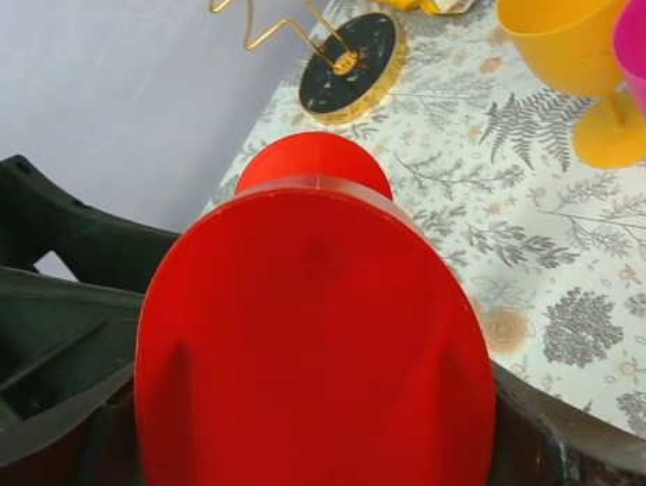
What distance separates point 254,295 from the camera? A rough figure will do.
I'd say 9 cm.
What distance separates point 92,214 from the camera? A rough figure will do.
Point 92,214 sits about 27 cm away.
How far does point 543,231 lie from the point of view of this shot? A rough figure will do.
About 47 cm.
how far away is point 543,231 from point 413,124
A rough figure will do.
I'd say 21 cm.
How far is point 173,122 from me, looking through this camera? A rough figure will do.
I'd say 81 cm.
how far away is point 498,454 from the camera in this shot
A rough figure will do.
Looks like 9 cm.
